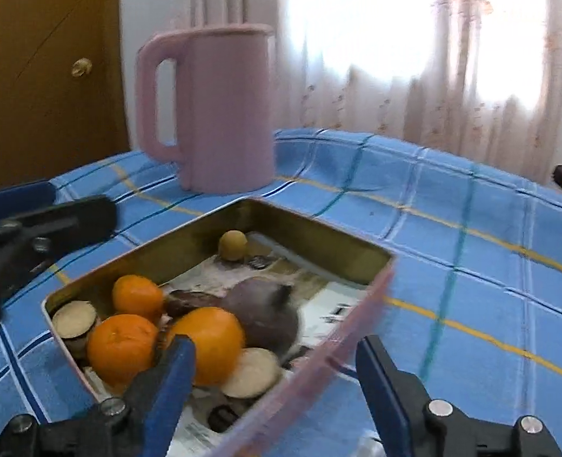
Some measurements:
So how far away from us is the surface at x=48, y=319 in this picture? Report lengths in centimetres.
about 15.1 centimetres
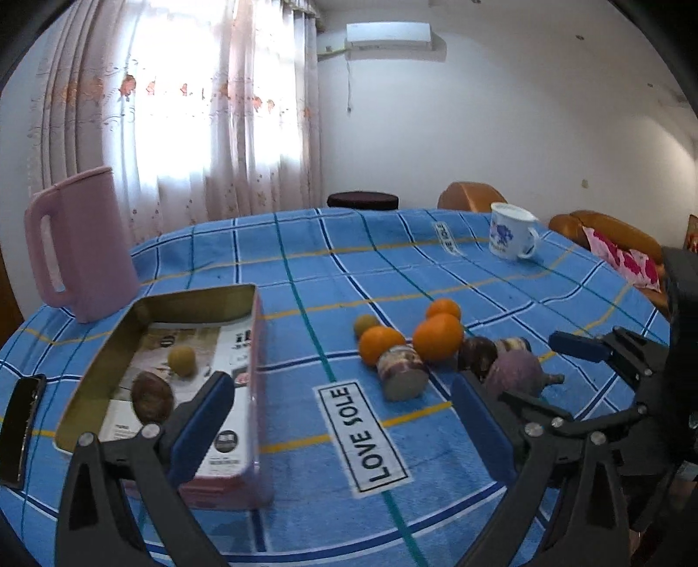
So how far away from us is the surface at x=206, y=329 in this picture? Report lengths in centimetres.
about 25.9 centimetres
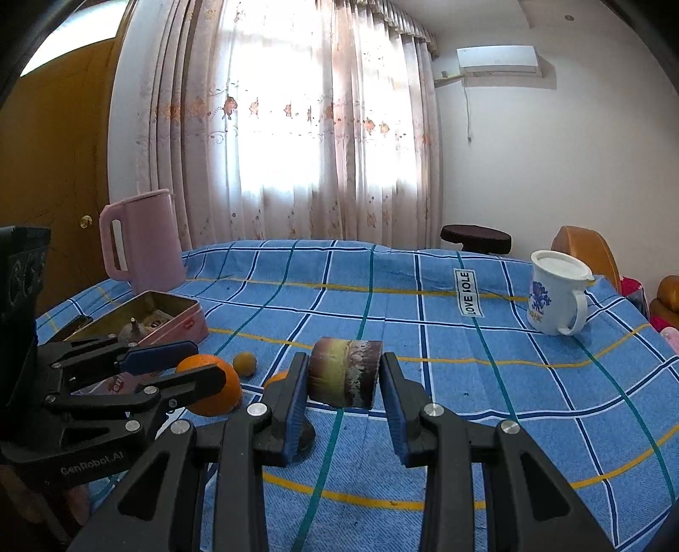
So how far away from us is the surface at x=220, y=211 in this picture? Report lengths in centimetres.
about 106.1 centimetres
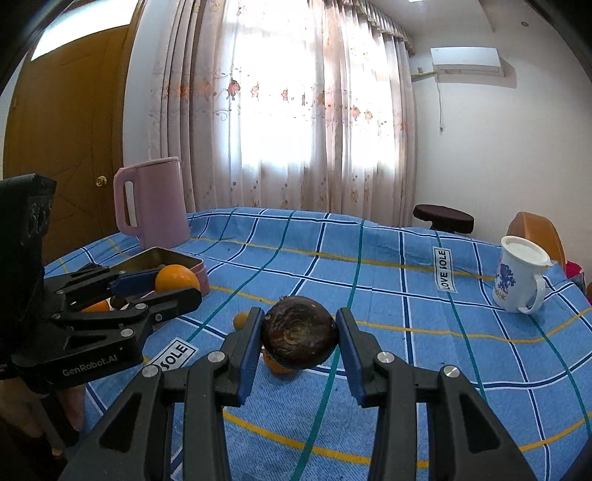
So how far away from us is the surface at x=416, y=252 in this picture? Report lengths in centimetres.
about 36.1 centimetres
